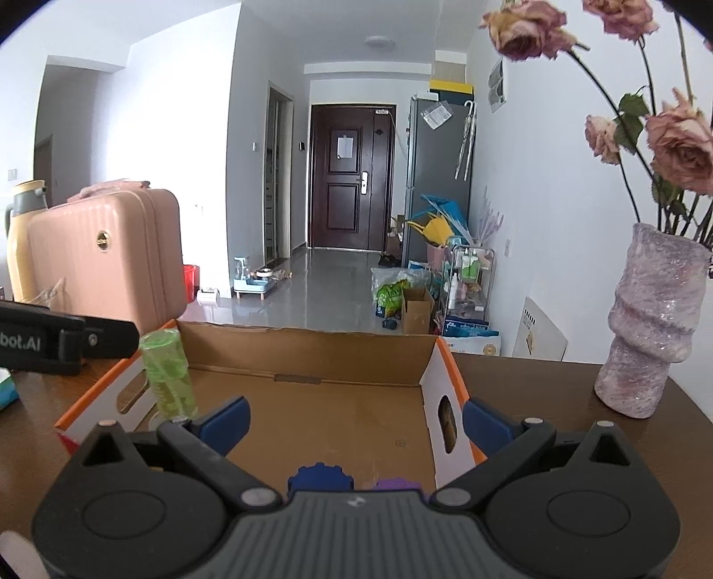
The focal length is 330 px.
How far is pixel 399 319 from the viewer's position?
8.055 feet

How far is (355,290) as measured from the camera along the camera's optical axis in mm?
3171

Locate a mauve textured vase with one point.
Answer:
[650, 328]

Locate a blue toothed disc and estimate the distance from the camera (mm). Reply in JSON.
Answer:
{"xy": [319, 477], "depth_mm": 239}

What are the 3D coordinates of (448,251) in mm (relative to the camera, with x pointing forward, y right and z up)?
(1989, 565, 439)

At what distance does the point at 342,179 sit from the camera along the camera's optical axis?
434.7cm

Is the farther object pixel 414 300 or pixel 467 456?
pixel 414 300

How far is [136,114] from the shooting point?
2.168 metres

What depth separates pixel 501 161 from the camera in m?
1.680

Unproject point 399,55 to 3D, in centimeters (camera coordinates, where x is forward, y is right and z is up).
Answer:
(302.7, 50.3, 322.6)

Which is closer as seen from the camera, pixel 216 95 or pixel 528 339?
pixel 528 339

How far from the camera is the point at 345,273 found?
366.5 centimetres

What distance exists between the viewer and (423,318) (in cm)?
213.9

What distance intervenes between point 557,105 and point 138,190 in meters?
1.347

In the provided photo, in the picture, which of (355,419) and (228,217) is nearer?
(355,419)

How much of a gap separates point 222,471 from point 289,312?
260.8 cm

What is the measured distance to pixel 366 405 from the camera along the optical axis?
0.361m

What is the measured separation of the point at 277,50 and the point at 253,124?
1083mm

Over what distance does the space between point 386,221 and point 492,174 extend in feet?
8.688
